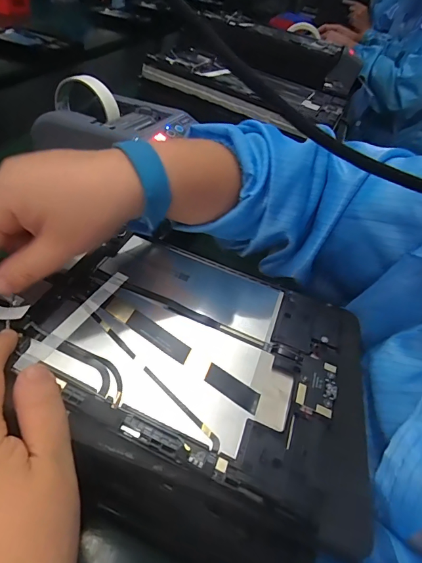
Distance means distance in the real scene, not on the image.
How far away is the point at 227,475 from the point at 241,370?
0.059 m

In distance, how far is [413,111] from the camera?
100.6 centimetres

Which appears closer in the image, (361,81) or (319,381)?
(319,381)

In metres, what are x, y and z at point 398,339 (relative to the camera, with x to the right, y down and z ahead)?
(0.113, 0.033, 0.241)

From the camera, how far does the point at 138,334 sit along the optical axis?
238mm

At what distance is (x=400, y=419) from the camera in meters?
0.207

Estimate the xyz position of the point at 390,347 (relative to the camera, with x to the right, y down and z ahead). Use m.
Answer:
(0.108, 0.039, 0.242)

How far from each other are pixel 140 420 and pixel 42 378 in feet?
0.179

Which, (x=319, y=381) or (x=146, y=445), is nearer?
(x=146, y=445)

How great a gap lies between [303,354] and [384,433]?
0.060m

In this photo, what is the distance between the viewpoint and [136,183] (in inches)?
8.36

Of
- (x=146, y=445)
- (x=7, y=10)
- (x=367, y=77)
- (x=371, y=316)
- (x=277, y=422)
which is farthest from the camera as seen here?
(x=7, y=10)

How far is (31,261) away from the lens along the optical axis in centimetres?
20.8

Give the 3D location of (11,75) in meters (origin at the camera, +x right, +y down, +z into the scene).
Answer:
(-0.502, -0.517, 0.854)

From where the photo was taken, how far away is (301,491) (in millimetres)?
194

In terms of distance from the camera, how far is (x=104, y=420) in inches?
7.83

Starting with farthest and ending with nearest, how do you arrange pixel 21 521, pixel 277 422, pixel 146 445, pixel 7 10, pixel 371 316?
1. pixel 7 10
2. pixel 371 316
3. pixel 277 422
4. pixel 146 445
5. pixel 21 521

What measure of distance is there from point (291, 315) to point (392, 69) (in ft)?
3.310

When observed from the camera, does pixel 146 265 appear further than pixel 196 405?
Yes

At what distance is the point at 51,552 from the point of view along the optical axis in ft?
0.523

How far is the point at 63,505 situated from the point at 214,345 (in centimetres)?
11.3

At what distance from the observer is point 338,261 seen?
1.024ft

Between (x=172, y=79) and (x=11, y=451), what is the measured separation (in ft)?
1.339
